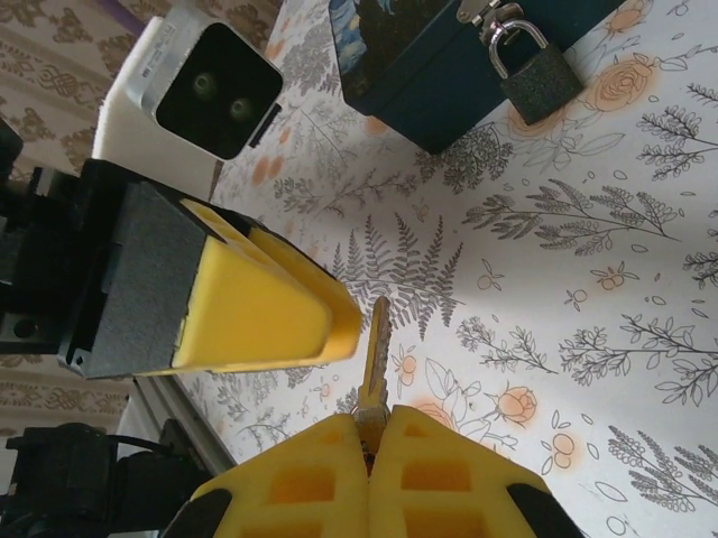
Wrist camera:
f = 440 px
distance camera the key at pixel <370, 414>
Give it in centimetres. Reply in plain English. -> About 8.7 centimetres.
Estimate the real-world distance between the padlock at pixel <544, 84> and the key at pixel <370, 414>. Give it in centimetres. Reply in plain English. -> Approximately 20.2 centimetres.
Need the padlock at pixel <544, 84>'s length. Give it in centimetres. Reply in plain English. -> It's 5.2 centimetres long.
